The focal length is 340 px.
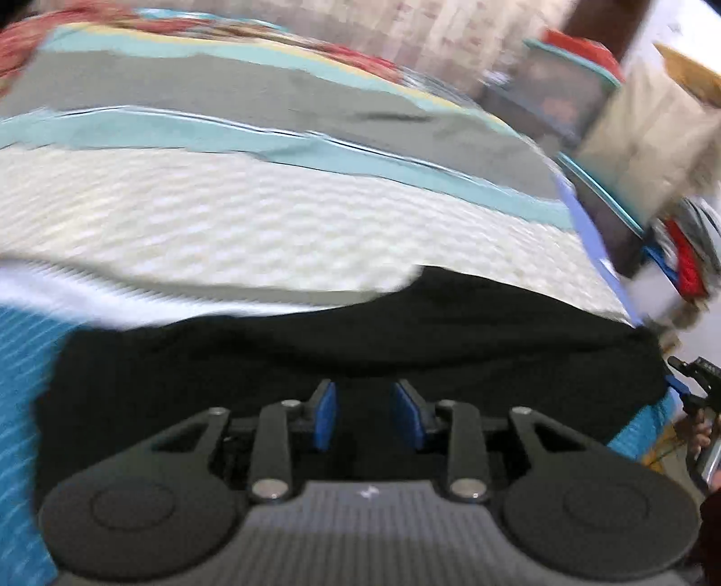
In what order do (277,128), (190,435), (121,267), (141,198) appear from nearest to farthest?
(190,435), (121,267), (141,198), (277,128)

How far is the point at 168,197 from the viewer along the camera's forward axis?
312mm

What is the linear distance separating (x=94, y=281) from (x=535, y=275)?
55.3cm

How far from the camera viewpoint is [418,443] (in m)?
0.094

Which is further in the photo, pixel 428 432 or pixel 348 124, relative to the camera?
pixel 348 124

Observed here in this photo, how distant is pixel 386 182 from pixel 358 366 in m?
0.387

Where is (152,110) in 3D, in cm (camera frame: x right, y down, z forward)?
(-35.4, -32.1, 38.4)

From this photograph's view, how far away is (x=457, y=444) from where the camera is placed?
7.3 cm

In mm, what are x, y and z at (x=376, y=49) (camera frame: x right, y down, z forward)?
(25, -977, 984)

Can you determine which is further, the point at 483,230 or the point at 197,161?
the point at 483,230

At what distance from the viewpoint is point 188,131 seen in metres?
0.408

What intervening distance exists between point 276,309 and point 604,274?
2.294ft

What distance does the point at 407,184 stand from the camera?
0.539 m

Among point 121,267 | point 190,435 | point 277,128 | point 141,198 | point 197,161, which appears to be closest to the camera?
point 190,435

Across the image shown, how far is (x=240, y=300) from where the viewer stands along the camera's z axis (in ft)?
0.872

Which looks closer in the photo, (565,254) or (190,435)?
(190,435)

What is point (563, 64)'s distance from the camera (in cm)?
80.7

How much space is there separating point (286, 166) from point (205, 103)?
0.206m

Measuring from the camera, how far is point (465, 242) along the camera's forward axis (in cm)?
46.1

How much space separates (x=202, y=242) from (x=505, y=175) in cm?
65.1

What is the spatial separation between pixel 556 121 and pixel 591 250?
1.811 feet

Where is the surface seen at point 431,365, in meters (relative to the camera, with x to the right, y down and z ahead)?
(0.046, 0.043, 0.242)

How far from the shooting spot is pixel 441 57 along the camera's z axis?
3.414 feet
